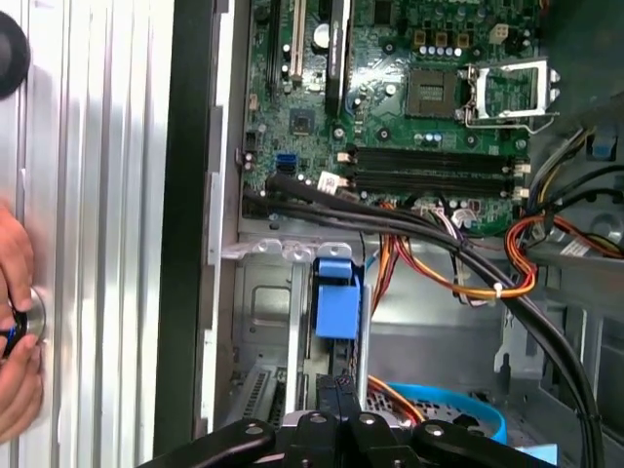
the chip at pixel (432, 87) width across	4.0 centimeters.
